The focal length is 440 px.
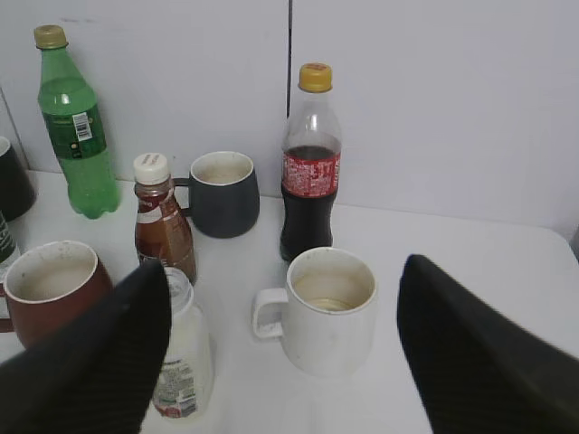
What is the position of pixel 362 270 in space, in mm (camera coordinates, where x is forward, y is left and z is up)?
(414, -66, -65)

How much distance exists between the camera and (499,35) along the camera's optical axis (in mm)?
460

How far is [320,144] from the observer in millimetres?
415

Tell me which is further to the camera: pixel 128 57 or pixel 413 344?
pixel 128 57

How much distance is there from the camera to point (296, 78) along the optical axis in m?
0.519

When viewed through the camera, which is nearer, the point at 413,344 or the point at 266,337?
the point at 413,344

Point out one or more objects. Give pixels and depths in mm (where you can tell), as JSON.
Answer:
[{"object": "white mug", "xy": [326, 310]}, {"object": "milk bottle", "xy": [185, 363], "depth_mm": 322}]

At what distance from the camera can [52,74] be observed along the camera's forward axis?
0.477 meters

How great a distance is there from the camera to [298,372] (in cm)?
40.7

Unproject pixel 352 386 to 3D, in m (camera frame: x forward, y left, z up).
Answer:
(0.397, -0.054, -0.166)

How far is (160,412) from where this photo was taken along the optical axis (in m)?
0.358

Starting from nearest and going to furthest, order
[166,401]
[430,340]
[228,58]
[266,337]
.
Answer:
1. [430,340]
2. [166,401]
3. [266,337]
4. [228,58]

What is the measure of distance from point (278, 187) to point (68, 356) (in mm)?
545

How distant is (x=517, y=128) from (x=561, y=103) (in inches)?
1.93

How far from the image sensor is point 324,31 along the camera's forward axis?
0.482m

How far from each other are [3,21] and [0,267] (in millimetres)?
292

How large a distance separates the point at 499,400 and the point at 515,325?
2.0 cm

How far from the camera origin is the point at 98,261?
0.404 meters
